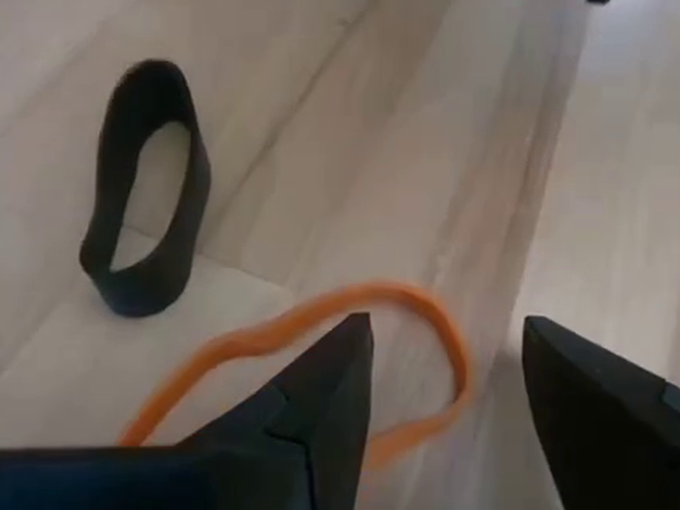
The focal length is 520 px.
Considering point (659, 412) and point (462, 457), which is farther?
point (462, 457)

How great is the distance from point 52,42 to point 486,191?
13.1 cm

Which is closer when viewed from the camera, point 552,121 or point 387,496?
point 387,496

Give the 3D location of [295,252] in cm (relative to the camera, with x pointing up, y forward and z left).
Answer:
(0.1, 12.3, 1.0)

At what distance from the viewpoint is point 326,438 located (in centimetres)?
7.2

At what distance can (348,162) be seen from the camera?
0.137 metres

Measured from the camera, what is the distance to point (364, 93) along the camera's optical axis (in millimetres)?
150

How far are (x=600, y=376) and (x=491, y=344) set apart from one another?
0.038m

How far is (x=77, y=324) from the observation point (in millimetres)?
114

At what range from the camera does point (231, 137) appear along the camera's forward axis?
0.462 ft

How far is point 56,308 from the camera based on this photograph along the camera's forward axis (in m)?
0.116

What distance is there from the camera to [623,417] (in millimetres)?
64

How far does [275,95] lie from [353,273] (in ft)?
0.198

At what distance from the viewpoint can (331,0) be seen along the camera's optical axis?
17.1cm

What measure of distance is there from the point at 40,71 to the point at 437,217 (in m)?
0.116

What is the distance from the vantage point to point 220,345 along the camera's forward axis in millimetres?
112

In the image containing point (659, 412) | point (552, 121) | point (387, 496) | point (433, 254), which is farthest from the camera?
point (552, 121)

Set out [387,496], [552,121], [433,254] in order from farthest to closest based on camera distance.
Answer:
1. [552,121]
2. [433,254]
3. [387,496]

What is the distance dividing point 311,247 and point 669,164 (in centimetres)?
10.5

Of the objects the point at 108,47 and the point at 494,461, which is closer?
the point at 494,461

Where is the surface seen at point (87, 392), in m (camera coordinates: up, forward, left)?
(-0.027, 0.107, 0.049)

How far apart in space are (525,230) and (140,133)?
0.323ft

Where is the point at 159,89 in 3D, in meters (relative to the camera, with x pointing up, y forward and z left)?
(0.040, 0.130, 0.043)
